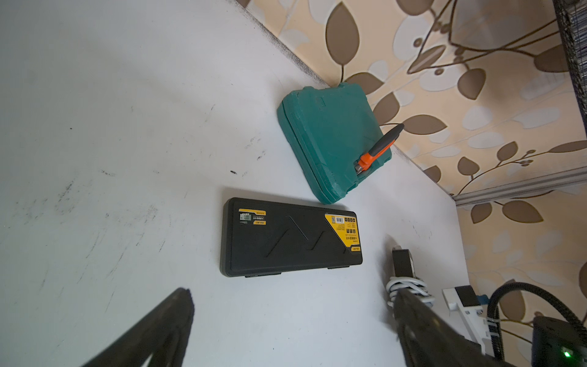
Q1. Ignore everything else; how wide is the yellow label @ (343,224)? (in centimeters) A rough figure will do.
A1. 6 cm

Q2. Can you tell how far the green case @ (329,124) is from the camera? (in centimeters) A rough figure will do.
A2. 36 cm

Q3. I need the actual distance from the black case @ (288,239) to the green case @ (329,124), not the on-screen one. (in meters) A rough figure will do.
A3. 0.20 m

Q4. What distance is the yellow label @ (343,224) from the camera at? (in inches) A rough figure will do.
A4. 14 in

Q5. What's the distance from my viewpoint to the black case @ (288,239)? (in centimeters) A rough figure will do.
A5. 29 cm

